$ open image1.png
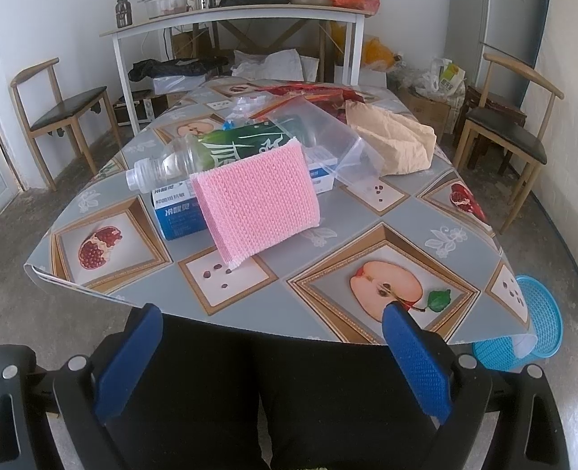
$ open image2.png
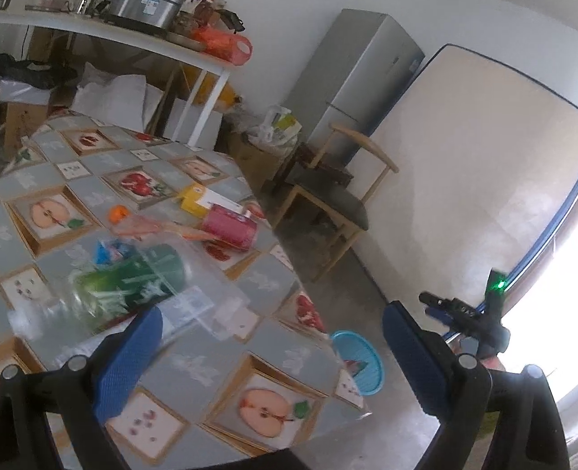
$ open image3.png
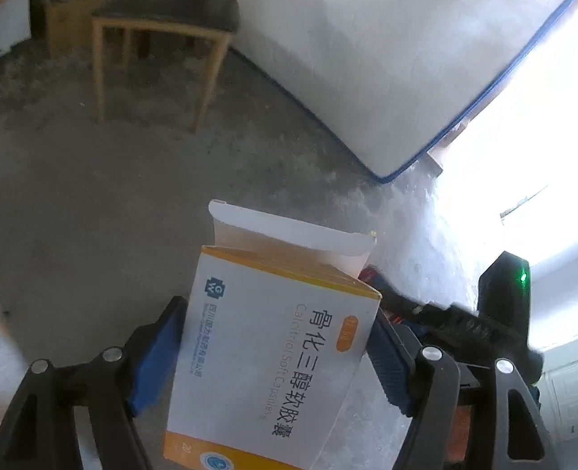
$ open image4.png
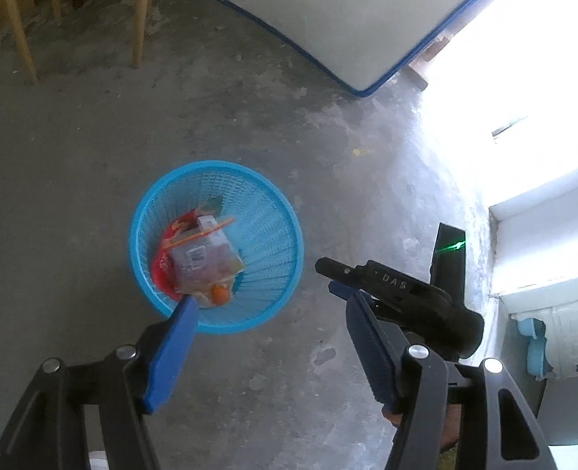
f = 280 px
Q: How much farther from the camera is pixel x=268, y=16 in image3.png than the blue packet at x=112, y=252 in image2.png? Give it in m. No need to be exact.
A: 0.70 m
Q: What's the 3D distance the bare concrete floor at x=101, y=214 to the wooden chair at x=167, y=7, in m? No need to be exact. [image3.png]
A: 0.58 m
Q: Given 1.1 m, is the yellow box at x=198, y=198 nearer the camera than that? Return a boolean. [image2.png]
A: True
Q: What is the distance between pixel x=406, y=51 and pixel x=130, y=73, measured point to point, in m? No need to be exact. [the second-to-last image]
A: 1.09 m
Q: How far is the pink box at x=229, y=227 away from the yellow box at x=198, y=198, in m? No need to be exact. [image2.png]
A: 0.11 m
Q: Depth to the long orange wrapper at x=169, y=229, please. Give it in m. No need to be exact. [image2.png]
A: 0.32 m
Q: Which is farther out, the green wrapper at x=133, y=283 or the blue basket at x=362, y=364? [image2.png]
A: The blue basket
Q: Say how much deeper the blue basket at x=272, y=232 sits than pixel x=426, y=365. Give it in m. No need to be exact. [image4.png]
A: 0.38 m
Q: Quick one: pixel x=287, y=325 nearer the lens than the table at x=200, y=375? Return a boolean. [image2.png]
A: False
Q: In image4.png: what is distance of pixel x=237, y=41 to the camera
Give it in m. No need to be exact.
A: 0.78 m
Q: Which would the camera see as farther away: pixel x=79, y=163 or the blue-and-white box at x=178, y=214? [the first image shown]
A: Pixel x=79, y=163
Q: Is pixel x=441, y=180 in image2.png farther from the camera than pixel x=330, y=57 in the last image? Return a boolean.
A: True
